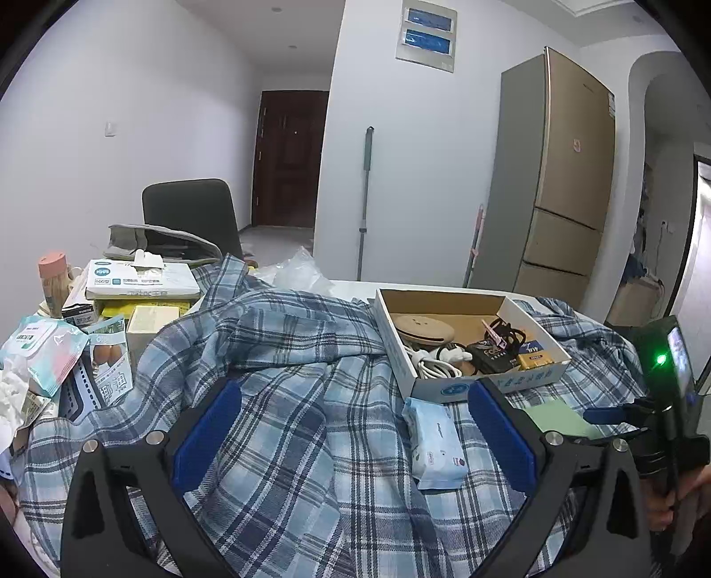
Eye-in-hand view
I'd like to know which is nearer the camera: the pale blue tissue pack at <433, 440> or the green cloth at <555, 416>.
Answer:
Looking at the pale blue tissue pack at <433, 440> and the green cloth at <555, 416>, what sits nearer the lens is the pale blue tissue pack.
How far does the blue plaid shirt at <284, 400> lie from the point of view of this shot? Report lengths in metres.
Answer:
The blue plaid shirt at <284, 400> appears at a camera distance of 0.212m.
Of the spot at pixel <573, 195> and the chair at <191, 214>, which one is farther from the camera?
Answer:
Of the chair at <191, 214> and the spot at pixel <573, 195>, the more distant from the viewpoint is the spot at pixel <573, 195>.
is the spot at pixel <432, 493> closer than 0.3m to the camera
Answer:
yes
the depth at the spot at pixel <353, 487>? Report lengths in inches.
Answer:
The z-distance from the camera to the spot at pixel <353, 487> is 6.6in.
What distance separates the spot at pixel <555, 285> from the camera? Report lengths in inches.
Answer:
Along the camera's viewing axis, the spot at pixel <555, 285> is 41.6in out.
